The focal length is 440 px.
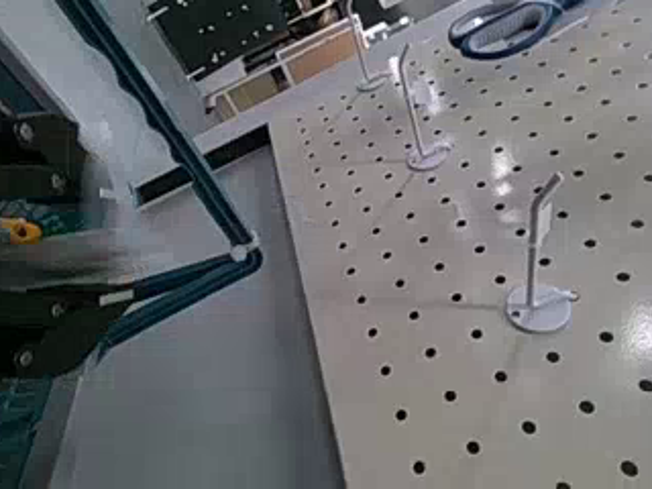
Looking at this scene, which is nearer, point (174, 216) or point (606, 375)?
point (606, 375)

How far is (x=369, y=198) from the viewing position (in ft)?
1.24

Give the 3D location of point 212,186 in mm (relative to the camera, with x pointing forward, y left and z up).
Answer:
(222, 57, 29)

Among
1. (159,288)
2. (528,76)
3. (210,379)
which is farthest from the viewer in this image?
(528,76)

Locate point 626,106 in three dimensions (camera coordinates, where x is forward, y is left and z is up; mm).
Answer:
(338, -227, 105)

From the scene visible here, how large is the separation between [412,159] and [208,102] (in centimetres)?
496.4

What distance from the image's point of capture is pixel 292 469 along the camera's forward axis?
28.5 centimetres

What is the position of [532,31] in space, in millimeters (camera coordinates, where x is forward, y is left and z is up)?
(307, -142, 147)

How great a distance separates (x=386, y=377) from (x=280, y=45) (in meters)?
5.10

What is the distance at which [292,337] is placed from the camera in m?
0.36

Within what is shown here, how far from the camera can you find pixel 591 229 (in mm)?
280

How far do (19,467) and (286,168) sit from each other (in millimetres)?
337

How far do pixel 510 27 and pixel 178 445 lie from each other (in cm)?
38.8

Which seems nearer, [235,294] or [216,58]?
[235,294]

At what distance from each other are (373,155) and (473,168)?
98 mm

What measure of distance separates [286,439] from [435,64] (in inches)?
16.13

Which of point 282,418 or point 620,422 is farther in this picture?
point 282,418

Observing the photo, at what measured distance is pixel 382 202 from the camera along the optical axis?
1.211 feet

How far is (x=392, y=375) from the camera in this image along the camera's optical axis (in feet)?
0.86

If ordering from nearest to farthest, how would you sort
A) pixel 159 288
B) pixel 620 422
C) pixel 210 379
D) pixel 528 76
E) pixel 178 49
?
pixel 620 422, pixel 159 288, pixel 210 379, pixel 528 76, pixel 178 49

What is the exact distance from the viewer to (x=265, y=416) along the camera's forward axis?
31.8 centimetres

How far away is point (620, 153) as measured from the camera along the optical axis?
12.27 inches

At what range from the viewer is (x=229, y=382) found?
0.35 m
